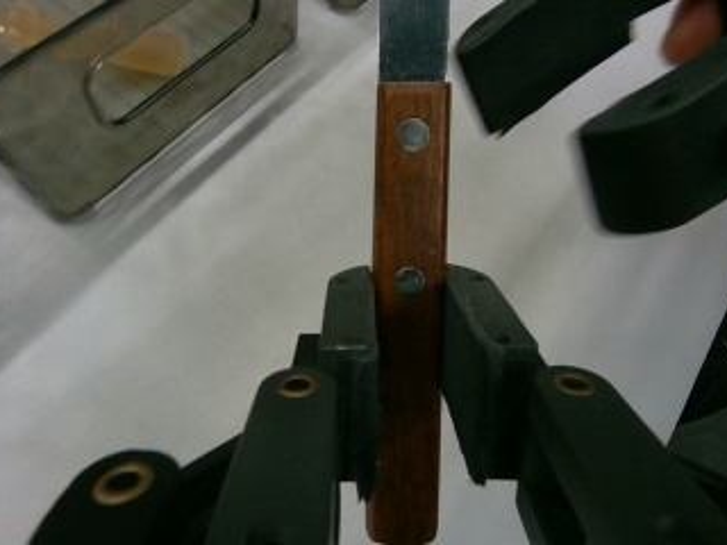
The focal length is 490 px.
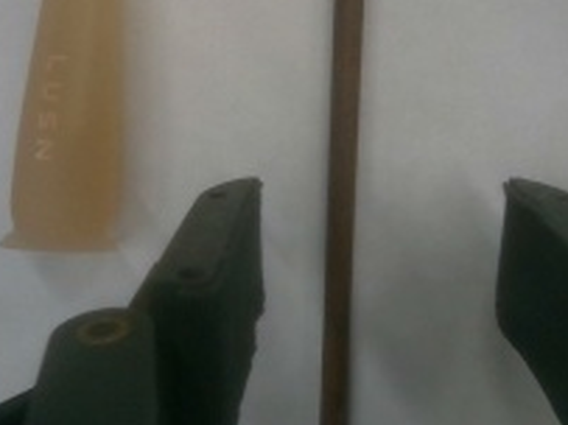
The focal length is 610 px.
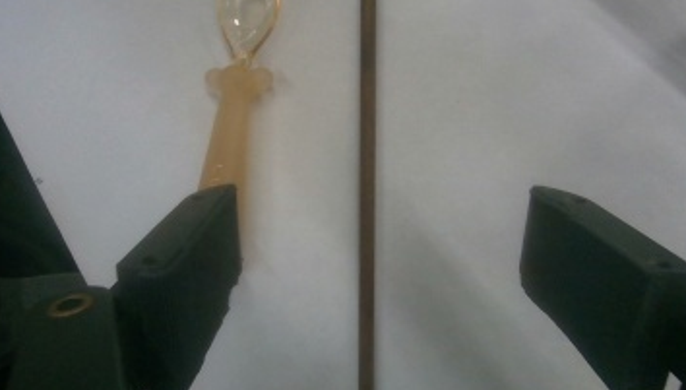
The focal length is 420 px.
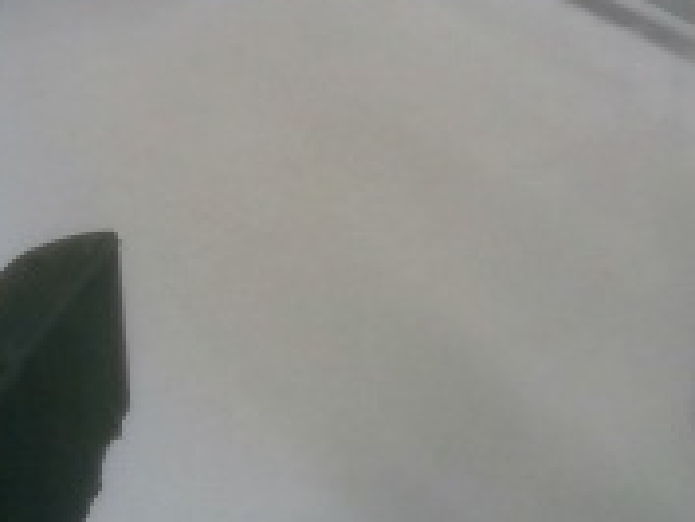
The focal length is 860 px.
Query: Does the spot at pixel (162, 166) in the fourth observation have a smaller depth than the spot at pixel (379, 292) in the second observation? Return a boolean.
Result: false
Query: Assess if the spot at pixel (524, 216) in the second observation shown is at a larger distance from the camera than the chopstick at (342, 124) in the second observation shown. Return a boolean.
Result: false
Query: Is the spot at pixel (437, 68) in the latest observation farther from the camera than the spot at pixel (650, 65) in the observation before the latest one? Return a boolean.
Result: true
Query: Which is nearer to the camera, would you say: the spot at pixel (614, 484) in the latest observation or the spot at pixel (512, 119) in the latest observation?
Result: the spot at pixel (614, 484) in the latest observation
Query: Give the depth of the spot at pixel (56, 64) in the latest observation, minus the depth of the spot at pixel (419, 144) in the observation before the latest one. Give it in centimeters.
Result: 11.6 cm
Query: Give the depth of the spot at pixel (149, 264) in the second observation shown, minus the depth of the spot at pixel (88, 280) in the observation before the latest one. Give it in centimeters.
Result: -3.3 cm
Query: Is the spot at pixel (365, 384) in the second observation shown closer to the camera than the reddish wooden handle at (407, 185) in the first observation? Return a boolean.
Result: false
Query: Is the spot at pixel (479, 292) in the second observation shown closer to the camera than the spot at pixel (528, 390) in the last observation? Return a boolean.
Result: true
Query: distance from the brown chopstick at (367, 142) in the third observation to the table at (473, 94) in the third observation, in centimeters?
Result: 4.5 cm
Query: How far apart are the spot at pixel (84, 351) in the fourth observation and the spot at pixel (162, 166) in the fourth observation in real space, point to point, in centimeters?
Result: 16.5 cm
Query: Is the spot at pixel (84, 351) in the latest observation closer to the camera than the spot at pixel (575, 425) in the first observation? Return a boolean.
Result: false
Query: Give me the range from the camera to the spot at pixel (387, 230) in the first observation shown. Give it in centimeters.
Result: 8.5 cm
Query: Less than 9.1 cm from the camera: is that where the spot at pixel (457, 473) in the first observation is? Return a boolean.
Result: false
